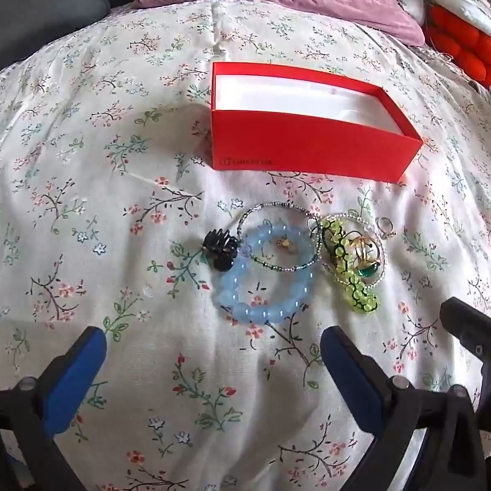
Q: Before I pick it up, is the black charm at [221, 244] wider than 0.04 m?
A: No.
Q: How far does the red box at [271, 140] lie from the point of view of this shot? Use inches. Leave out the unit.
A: 6.5
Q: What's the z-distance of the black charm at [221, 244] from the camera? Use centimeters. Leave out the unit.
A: 15.6
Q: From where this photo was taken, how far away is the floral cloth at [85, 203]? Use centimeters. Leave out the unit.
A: 18.8
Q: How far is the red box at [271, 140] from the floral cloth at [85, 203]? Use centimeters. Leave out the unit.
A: 15.4
